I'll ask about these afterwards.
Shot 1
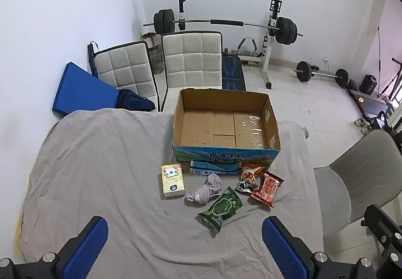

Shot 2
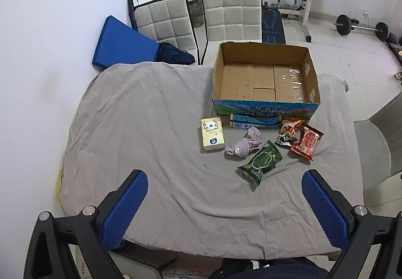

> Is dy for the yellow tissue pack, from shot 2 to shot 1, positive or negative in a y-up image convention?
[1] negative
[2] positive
1
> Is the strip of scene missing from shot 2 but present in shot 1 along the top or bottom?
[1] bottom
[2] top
2
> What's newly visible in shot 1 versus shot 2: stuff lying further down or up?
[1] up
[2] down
1
